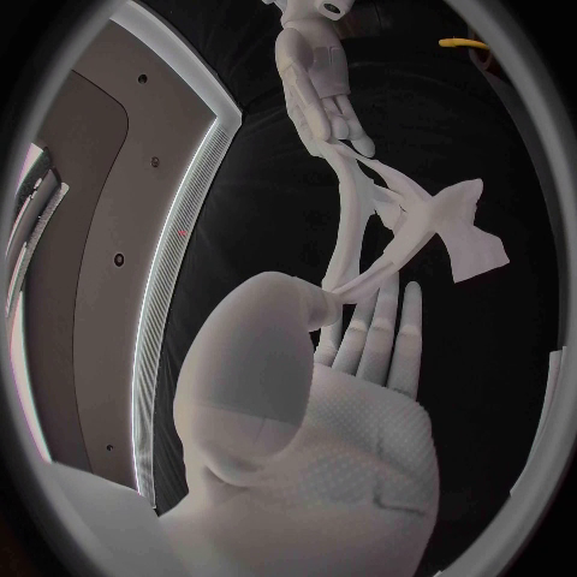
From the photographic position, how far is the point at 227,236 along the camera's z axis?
0.878 metres

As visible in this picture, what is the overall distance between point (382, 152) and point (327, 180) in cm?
25.3

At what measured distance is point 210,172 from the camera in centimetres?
113.8

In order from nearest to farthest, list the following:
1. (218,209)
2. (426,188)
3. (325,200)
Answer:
1. (426,188)
2. (325,200)
3. (218,209)

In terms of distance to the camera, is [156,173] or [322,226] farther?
[156,173]

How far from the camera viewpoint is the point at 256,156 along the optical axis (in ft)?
3.032

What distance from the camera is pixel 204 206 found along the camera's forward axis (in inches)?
44.66

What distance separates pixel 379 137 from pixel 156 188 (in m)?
1.363

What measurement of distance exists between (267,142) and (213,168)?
1.822 ft

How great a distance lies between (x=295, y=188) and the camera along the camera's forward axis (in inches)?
27.40

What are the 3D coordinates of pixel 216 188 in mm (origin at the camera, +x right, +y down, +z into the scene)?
(-574, -635, 1104)

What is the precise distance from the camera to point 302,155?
722 mm

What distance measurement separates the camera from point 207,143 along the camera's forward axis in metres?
1.041

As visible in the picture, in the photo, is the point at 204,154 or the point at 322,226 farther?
the point at 204,154

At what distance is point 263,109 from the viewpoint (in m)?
1.070

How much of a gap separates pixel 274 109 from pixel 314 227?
1.035 metres

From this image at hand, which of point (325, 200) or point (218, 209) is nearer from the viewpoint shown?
point (325, 200)

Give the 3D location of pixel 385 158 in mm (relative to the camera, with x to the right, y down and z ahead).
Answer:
(368, -412, 497)

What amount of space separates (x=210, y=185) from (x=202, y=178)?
89 millimetres

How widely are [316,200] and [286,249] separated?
0.673 feet

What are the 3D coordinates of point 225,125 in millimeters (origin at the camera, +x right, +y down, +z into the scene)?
(-579, -1167, 1105)

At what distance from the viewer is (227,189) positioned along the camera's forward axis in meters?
1.008

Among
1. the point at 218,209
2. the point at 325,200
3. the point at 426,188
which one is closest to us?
the point at 426,188
